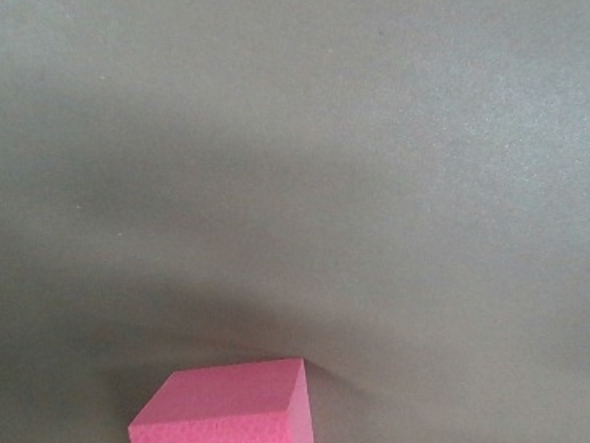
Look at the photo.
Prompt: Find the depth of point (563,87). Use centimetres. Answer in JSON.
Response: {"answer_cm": 25.5}

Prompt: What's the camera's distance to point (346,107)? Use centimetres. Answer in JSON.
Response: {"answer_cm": 26.5}

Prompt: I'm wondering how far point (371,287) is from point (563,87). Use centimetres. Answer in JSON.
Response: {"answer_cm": 11.9}

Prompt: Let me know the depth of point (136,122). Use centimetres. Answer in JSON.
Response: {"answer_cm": 27.4}

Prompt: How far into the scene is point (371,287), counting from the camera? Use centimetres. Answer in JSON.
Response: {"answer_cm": 27.3}

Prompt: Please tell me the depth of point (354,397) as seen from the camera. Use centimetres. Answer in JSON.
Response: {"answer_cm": 28.0}

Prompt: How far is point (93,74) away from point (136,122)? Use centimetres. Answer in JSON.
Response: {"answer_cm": 2.6}

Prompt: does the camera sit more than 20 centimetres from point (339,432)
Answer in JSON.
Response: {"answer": true}

